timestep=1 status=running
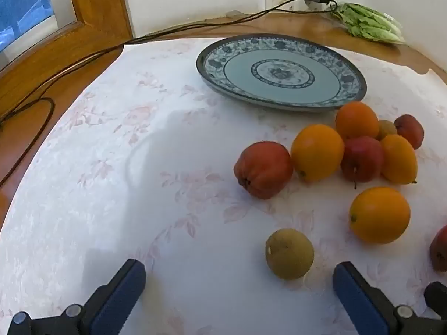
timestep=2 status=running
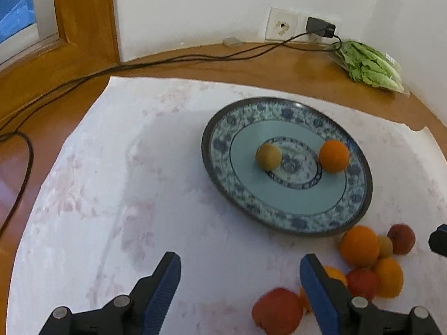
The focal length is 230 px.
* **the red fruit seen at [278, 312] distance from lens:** 12 centimetres
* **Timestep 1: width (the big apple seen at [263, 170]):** 3 centimetres
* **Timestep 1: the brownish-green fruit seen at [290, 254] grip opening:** 2 centimetres
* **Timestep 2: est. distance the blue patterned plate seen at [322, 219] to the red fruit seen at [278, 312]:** 9 centimetres
